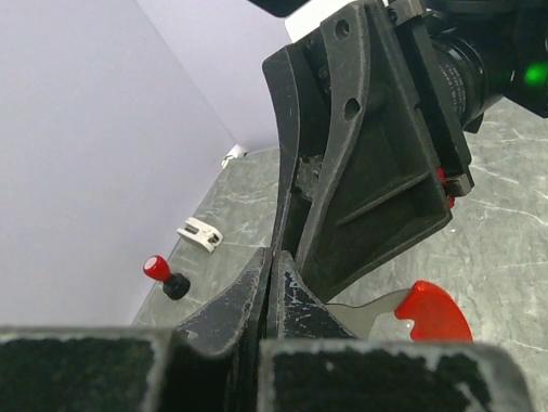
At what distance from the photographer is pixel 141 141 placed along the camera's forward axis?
2.560 ft

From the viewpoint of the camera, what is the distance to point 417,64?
17.7 centimetres

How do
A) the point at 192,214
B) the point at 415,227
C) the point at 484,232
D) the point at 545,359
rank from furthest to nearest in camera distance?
the point at 192,214
the point at 484,232
the point at 545,359
the point at 415,227

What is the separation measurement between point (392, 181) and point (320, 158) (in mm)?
34

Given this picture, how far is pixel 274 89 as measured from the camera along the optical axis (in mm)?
206

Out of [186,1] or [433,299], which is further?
[186,1]

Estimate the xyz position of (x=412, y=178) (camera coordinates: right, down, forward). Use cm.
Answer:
(5.9, -1.2, 17.8)

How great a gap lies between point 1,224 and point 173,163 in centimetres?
32.7

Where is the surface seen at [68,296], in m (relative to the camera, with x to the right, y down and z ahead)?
(-0.309, 0.136, 0.647)

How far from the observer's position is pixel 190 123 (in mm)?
881

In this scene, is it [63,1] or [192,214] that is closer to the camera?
[63,1]

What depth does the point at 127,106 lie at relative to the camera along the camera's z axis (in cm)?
76.1

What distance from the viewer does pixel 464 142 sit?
0.184 meters

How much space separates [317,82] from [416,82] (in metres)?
0.044

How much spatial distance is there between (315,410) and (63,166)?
0.712m

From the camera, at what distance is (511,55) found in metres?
0.223

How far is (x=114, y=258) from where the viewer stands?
715mm

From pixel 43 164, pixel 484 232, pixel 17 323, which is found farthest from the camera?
pixel 43 164

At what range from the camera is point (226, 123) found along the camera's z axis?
3.121 ft

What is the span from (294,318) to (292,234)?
90 millimetres

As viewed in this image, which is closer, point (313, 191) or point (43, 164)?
point (313, 191)

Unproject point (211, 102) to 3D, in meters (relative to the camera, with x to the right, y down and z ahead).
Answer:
(-0.133, -0.222, 0.919)

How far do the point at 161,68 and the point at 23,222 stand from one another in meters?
0.390
